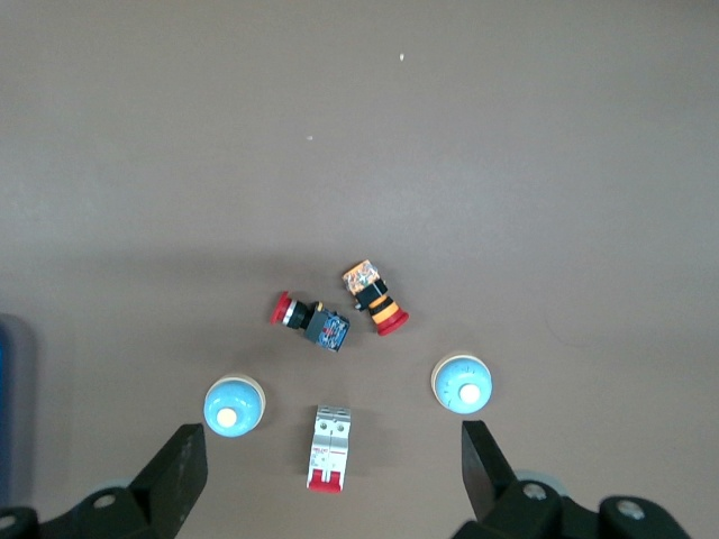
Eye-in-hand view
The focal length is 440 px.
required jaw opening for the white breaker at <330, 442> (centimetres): 3.5
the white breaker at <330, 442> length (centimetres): 8.5
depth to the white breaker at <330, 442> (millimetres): 429
